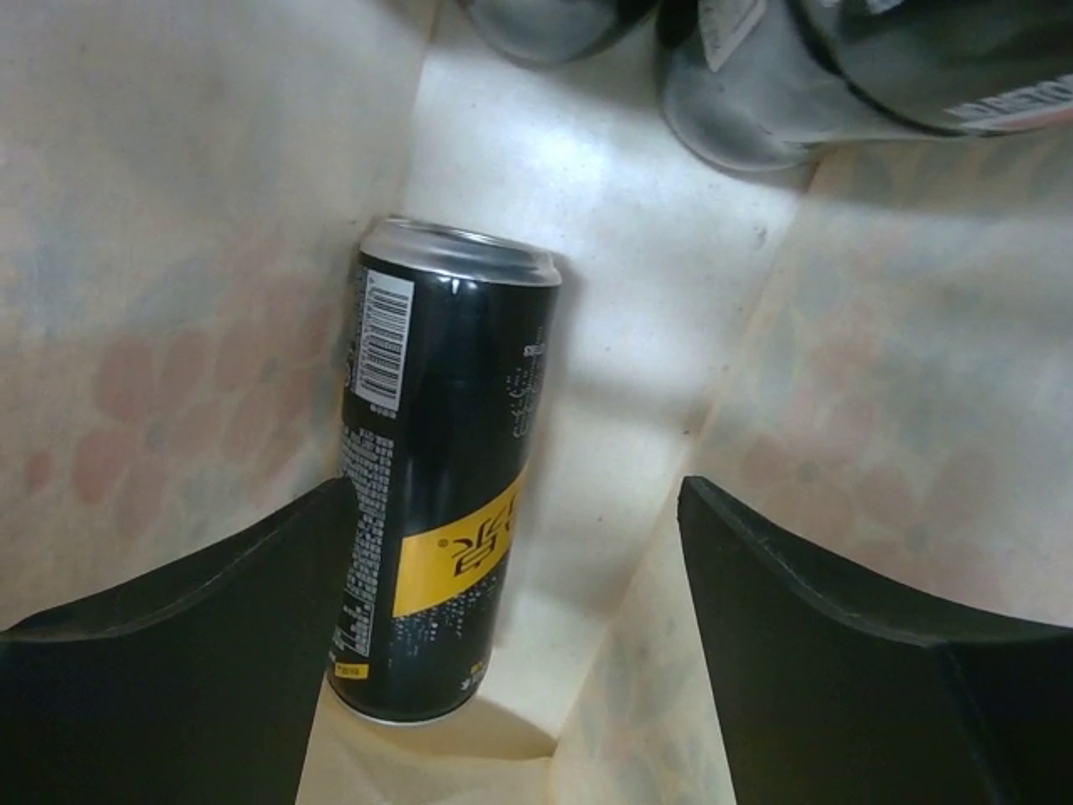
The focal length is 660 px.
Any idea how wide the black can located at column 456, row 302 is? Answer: The black can located at column 456, row 302 is roughly 5.2 cm across.
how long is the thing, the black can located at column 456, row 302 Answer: The maximum extent of the black can located at column 456, row 302 is roughly 14.6 cm.
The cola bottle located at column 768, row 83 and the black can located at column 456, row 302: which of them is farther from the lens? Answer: Comparing the cola bottle located at column 768, row 83 with the black can located at column 456, row 302, the object at greater depth is the black can.
